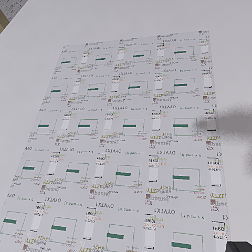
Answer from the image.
Prompt: Guess how far the spot at 22,143 is from the lens. [cm] No need to be exact.
Response: About 25cm.

Prompt: Depth reading at the spot at 187,58, in cm? No need to be exact.
Response: About 26cm.

Prompt: Are the camera and the spot at 50,38 separated by more than 10cm?
Response: Yep.

Prompt: More than 80cm between the camera and the spot at 2,43?
Response: Nope.

Prompt: Which object lies further away from the lens, the spot at 186,131 or the spot at 128,230?
Response: The spot at 186,131.

